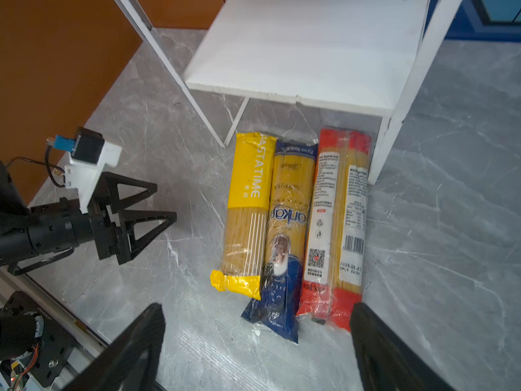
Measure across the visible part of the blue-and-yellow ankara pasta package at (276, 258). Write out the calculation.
Real size ≈ 27.2 cm
Endpoints: (269, 327), (289, 143)
Apparent size = √((289 − 269)² + (327 − 143)²) = 185 px
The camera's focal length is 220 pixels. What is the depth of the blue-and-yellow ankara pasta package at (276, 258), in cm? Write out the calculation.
Depth = focal length × real size / apparent size = 220 × 27.2 / 185 = 32.3 cm
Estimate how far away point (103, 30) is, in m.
0.653
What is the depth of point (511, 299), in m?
0.268
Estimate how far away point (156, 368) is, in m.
0.083
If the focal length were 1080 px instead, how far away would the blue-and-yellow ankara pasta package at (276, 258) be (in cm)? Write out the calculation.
Depth = focal length × real size / apparent size = 1080 × 27.2 / 185 = 158.8 cm
